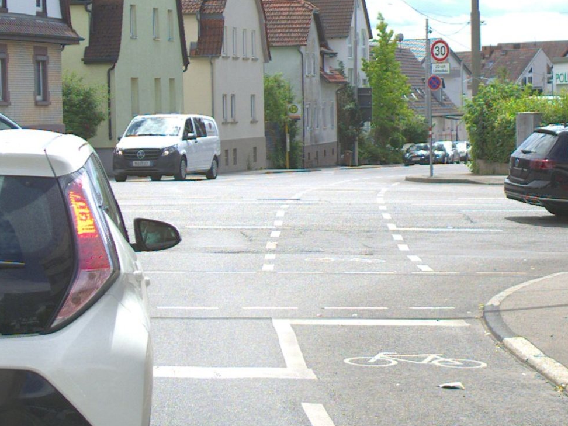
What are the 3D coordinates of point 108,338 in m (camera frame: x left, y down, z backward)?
(0.59, 0.42, -6.76)

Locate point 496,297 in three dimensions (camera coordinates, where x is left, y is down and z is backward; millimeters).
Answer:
(-1897, 744, -18001)

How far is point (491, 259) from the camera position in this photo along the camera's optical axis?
23.4 m

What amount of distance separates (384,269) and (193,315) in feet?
17.8

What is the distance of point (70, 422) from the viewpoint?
263 inches

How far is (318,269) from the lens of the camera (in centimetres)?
2120

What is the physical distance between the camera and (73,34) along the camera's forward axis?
69.0m

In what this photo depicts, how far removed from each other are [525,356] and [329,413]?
3068mm

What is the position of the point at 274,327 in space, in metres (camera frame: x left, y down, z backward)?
(0.07, 0.85, -15.02)

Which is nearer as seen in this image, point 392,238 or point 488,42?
point 392,238

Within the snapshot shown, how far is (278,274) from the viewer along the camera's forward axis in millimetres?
20205

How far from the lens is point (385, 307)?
16.9m

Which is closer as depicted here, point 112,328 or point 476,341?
point 112,328

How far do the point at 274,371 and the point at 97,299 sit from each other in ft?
18.7

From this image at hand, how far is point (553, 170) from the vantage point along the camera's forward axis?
29.6 m

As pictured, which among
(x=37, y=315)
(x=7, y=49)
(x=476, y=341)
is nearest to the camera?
(x=37, y=315)

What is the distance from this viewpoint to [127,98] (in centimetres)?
7659

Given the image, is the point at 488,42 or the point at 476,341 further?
the point at 488,42

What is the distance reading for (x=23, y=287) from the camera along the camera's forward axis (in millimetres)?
6778

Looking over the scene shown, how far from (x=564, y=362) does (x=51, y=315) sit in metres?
6.58

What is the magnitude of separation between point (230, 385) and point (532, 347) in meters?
2.73

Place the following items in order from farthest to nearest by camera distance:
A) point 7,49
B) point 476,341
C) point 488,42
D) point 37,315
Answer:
point 7,49, point 488,42, point 476,341, point 37,315

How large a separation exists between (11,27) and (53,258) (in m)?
57.5
